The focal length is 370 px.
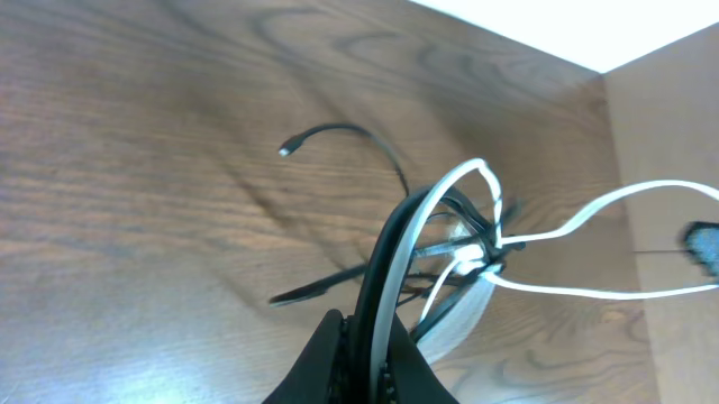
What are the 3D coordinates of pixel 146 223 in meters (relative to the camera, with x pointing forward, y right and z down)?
(0.316, -0.188, 0.019)

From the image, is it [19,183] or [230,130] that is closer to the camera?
[19,183]

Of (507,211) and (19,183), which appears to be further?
(507,211)

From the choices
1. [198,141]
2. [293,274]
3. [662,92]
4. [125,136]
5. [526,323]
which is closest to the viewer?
[125,136]

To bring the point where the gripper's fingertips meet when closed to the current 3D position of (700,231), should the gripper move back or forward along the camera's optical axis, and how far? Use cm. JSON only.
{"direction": "forward", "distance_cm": 11.3}

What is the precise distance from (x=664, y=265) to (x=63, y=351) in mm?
962

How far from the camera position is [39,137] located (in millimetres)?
287

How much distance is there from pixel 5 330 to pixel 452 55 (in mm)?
597

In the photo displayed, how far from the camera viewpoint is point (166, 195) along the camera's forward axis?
328 millimetres

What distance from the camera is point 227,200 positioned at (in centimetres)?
35.5

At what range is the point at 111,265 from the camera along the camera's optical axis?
29.8 centimetres

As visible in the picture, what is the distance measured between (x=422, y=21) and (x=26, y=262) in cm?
54.1

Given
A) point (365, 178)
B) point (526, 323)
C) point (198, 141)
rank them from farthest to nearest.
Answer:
point (526, 323)
point (365, 178)
point (198, 141)

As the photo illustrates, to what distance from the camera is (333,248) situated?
407mm

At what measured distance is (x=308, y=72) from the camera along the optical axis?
1.401 feet

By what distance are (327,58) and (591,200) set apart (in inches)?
23.39

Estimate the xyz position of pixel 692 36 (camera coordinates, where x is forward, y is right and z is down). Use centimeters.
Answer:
(69.7, 63.6, -32.0)

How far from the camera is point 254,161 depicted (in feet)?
1.234

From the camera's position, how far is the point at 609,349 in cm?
66.8

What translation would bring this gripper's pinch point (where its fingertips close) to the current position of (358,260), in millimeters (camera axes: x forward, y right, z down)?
(327, -3, 34)

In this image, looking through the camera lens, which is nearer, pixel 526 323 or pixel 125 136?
pixel 125 136

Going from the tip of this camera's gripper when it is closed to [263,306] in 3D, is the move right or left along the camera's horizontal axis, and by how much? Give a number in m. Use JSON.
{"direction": "left", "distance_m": 0.096}

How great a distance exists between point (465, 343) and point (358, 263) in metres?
0.197

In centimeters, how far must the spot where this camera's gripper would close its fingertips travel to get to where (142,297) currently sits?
28.4

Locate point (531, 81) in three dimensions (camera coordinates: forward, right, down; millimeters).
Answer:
(678, 317, -227)

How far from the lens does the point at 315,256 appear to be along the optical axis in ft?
1.293

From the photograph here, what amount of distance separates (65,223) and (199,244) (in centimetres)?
10.1
